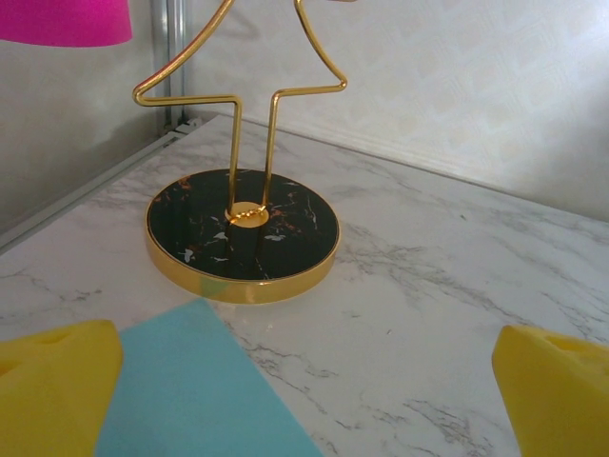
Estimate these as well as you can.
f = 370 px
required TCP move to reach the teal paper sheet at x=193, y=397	Left: 61 mm / down: 104 mm / forward: 58 mm.
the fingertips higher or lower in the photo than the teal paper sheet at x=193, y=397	Higher.
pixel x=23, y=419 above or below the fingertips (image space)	Below.
